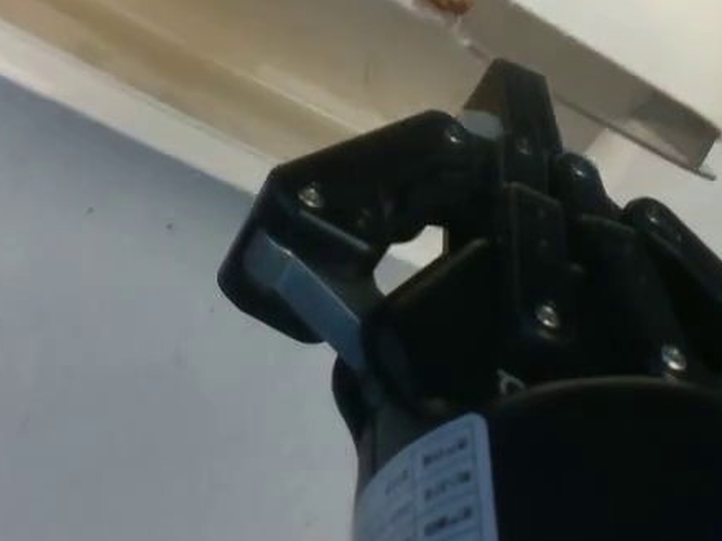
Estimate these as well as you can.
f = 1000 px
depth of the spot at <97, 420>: 62.4 cm
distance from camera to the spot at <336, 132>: 56.2 cm
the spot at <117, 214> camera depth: 57.6 cm
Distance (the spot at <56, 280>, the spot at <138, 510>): 16.8 cm
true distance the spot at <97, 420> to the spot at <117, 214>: 13.5 cm
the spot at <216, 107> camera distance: 47.4 cm
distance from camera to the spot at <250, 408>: 64.2 cm
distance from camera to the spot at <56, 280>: 58.5 cm
